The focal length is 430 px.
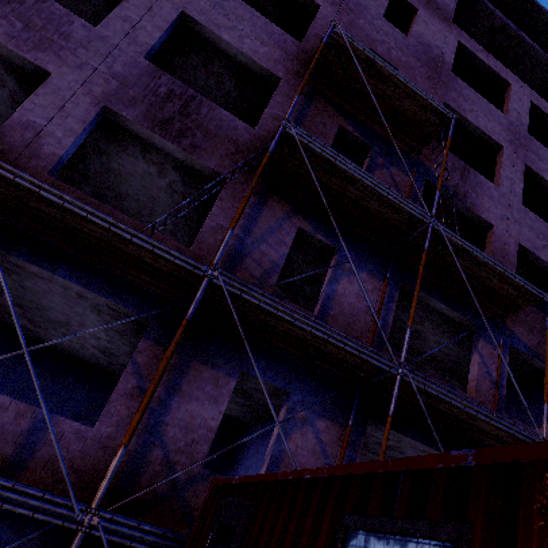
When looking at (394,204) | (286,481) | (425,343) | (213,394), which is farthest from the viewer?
(425,343)

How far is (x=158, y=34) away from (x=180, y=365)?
828 cm

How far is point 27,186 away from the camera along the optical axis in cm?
702

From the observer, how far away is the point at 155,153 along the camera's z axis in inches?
459

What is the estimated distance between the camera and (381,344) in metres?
10.2

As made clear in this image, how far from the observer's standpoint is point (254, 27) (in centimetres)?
1331

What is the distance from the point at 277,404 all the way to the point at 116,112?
8.07 metres

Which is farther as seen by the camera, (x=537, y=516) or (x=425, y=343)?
(x=425, y=343)

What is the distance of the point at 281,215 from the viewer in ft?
35.5

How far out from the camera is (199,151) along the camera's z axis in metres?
10.7

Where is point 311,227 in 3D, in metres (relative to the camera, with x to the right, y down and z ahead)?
(0.97, -1.09, 11.00)

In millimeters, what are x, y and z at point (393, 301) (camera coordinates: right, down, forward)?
(3127, 752, 10965)

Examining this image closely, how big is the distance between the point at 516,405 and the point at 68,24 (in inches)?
673

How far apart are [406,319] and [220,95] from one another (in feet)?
30.0

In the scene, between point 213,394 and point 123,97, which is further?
point 123,97

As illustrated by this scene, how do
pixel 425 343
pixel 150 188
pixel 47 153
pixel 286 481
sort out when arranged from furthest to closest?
pixel 425 343 → pixel 150 188 → pixel 47 153 → pixel 286 481

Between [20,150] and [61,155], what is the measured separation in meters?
0.66

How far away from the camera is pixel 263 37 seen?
1331 centimetres

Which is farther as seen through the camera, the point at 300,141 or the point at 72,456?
the point at 300,141

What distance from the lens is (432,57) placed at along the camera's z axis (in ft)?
54.4

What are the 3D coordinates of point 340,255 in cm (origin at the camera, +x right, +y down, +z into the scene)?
(173, -41, 1097)

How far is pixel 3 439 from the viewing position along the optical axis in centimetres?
686

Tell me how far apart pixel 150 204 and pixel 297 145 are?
5.42 metres
